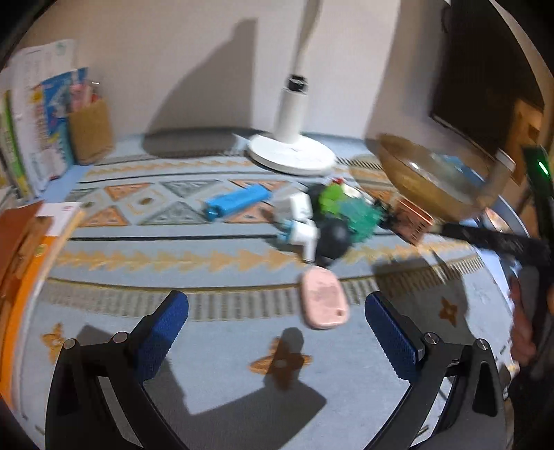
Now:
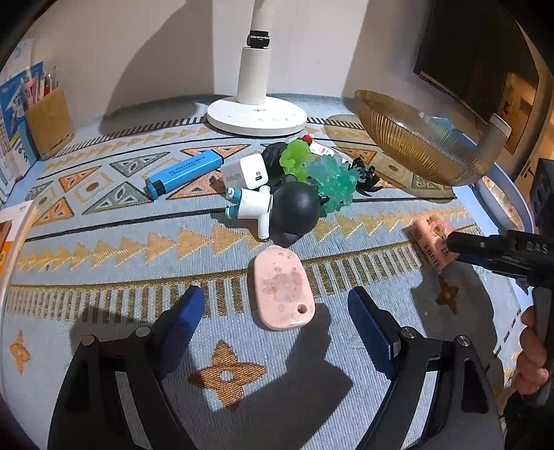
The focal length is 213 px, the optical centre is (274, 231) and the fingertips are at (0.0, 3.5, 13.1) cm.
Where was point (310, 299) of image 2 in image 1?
[344, 306]
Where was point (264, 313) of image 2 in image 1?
[312, 315]
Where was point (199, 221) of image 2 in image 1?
[255, 243]
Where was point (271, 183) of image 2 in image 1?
[312, 217]
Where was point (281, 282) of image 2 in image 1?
[324, 293]
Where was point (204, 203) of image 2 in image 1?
[257, 229]
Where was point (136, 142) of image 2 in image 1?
[184, 165]
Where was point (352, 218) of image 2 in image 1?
[373, 248]
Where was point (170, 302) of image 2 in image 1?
[235, 305]
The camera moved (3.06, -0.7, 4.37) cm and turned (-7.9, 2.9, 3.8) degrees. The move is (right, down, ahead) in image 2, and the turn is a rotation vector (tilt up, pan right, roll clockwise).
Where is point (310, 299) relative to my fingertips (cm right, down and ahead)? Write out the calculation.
In image 1: (344, 306)
Lens distortion: too large to triangulate
Estimated depth ≈ 12.5 cm
Right of the camera ≈ 2.2 cm
Down from the camera ≈ 4.2 cm
Offset = (right, down, depth) - fingertips = (2.2, 4.2, 12.5) - (0.0, 3.5, 13.1) = (2.2, 0.7, -0.6) cm
Between the fingers? maybe
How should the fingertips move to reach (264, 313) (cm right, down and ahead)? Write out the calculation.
In image 1: (312, 315)
Lens distortion: too large to triangulate
Estimated depth ≈ 11.5 cm
Right of the camera ≈ -0.6 cm
Down from the camera ≈ 4.7 cm
Offset = (right, down, depth) - fingertips = (-0.6, 4.7, 11.5) - (0.0, 3.5, 13.1) = (-0.6, 1.2, -1.6) cm
Between the fingers? yes
